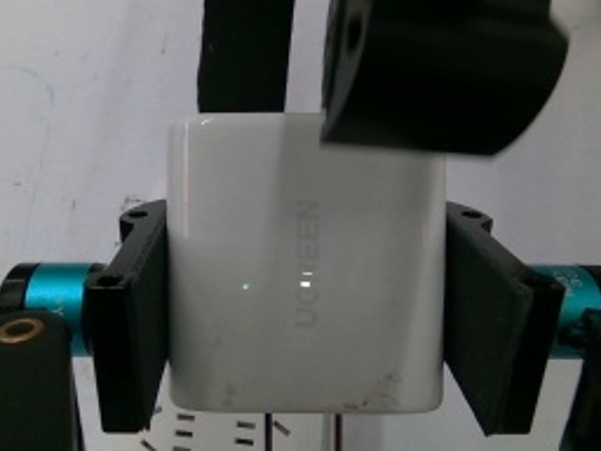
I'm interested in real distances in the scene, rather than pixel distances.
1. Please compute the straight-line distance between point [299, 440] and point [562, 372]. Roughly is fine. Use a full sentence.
As the crow flies, point [299, 440] to point [562, 372] is 5 inches.
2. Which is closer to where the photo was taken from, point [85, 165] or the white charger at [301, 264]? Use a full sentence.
Looking at point [85, 165] and the white charger at [301, 264], what sits nearer the lens is the white charger at [301, 264].
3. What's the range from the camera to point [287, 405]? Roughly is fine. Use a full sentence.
Seen from the camera, point [287, 405] lies at a depth of 4 inches.
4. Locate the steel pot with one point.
The camera can't see the steel pot from here.
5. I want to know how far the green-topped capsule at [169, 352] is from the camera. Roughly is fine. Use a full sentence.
I can't find the green-topped capsule in this picture.
